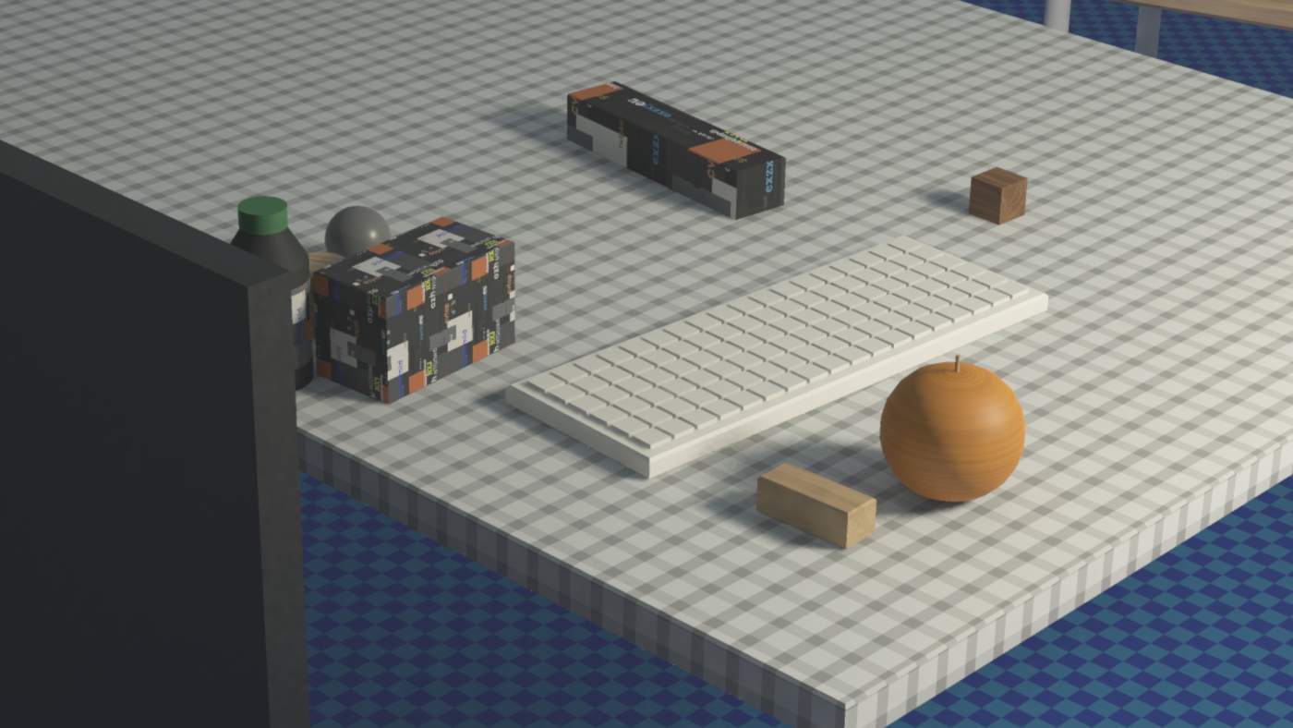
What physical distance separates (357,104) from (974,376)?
0.745 m

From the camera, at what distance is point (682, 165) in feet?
6.594

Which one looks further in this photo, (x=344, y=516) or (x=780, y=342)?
(x=344, y=516)

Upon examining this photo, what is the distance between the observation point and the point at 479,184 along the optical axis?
2.033 m

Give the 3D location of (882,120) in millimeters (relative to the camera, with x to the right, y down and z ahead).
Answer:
(183, -188, 2162)

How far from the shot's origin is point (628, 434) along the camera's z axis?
164.7cm

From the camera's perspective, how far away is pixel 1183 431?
1.698m

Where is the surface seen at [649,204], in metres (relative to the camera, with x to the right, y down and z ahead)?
(0.002, -0.114, 2.004)

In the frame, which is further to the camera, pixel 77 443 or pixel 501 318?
pixel 501 318

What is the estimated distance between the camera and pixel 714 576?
1532 millimetres

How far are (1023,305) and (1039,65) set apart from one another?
1.645 ft

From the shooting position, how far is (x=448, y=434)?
5.507 feet

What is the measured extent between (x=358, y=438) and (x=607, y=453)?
0.494 feet

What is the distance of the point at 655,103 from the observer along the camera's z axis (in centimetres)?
208.2

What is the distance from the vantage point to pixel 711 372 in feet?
5.657

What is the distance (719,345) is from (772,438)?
0.327 feet

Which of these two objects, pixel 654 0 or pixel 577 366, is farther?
pixel 654 0

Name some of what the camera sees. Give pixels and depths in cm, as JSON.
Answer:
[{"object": "ball", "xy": [356, 231], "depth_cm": 186.2}]
